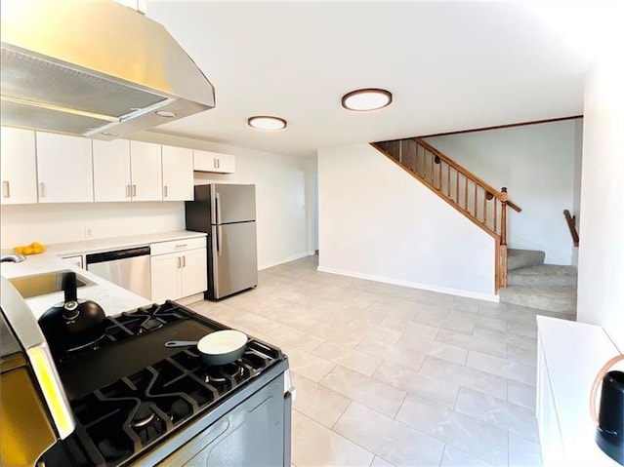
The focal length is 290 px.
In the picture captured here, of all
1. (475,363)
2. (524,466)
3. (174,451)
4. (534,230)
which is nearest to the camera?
(174,451)

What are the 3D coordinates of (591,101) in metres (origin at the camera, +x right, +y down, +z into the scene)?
(1.94, -0.92, 1.98)

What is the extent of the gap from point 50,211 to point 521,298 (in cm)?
555

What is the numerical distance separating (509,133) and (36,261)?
249 inches

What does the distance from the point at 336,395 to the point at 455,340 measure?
4.73ft

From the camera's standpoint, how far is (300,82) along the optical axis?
7.29ft

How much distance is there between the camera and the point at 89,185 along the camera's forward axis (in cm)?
298

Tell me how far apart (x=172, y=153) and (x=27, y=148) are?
4.63 ft

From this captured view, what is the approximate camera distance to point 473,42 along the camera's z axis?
1.66 meters

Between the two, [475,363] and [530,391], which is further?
[475,363]

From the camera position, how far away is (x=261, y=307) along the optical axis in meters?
3.67

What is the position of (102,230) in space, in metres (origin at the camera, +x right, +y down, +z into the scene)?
(-2.49, -0.03, 3.40)

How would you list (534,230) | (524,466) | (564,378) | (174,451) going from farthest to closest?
(534,230) > (524,466) > (564,378) > (174,451)

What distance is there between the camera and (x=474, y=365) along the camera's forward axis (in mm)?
2392

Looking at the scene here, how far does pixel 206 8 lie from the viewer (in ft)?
4.54

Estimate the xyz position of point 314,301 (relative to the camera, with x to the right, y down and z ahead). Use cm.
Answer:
(4, 93, 387)

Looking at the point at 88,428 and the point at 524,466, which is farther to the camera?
the point at 524,466

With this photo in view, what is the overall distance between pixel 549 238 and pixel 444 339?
3193mm

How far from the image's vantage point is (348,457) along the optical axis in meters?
1.57

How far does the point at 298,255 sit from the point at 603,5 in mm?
5618

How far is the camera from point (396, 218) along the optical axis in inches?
180

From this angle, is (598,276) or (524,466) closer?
(524,466)

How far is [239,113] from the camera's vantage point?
3021mm
